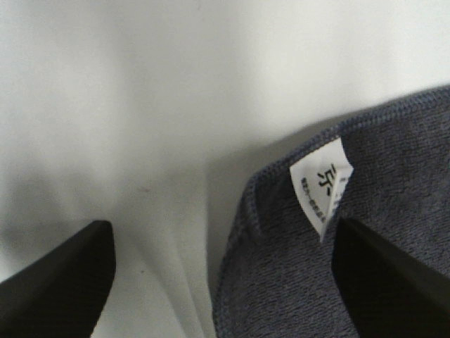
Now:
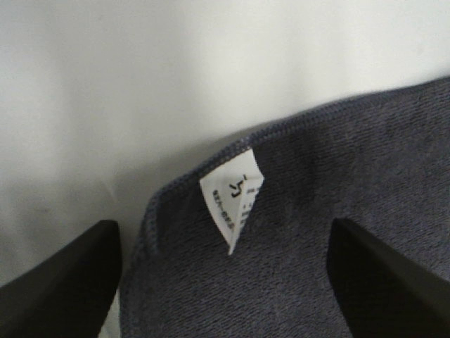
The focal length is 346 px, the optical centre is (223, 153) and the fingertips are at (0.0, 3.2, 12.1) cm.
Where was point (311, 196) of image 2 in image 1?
[400, 189]
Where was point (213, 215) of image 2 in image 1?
[301, 202]
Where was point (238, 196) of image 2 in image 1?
[326, 185]
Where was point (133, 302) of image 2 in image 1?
[227, 281]
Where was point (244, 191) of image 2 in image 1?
[337, 179]
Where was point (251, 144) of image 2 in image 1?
[340, 132]
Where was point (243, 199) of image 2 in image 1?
[336, 187]
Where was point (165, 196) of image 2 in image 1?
[260, 181]
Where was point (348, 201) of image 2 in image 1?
[439, 196]
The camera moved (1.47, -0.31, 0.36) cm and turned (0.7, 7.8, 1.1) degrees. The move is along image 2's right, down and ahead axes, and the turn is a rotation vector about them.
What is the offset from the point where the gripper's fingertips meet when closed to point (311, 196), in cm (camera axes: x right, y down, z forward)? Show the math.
Same point in image 1: (400, 189)
Lens distortion: small
With the camera's turn undone = (400, 189) rotated by (-0.7, -7.8, -1.1) degrees = (345, 188)
Parallax in x = 345 - 311 = 34 px
Pixels from centre = 345 - 223 = 122 px
Depth = (focal length * move right - pixels from centre * move ahead) / parallax = (346 * 1.47 - 122 * 0.36) / 34 = (508.62 - 43.92) / 34 = 464.7 / 34 = 13.7 cm
Right of the camera = (x - centre x) * depth / focal length = (311 - 223) * 13.7 / 346 = 3.5 cm
Down from the camera = (y - centre y) * depth / focal length = (196 - 153) * 13.7 / 346 = 1.7 cm
From the fingertips = (right, down, depth) - fingertips = (3.5, 1.7, 13.7) - (0.0, 3.2, 12.1) = (3.5, -1.5, 1.6) cm
Between the fingers? no
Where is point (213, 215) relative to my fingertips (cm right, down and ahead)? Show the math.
Same point in image 1: (301, 202)
Lens distortion: small
With the camera's turn undone = (301, 202) rotated by (-0.7, -7.8, -1.1) degrees = (254, 204)
Parallax in x = 254 - 213 = 41 px
Pixels from centre = 254 - 223 = 31 px
Depth = (focal length * move right - pixels from centre * move ahead) / parallax = (346 * 1.47 - 31 * 0.36) / 41 = (508.62 - 11.16) / 41 = 497.46 / 41 = 12.1 cm
Right of the camera = (x - centre x) * depth / focal length = (213 - 223) * 12.1 / 346 = -0.3 cm
Down from the camera = (y - centre y) * depth / focal length = (215 - 153) * 12.1 / 346 = 2.2 cm
From the fingertips = (right, down, depth) - fingertips = (-0.3, 2.2, 12.1) - (0.0, 3.2, 12.1) = (-0.3, -1.0, 0.0) cm
Between the fingers? yes
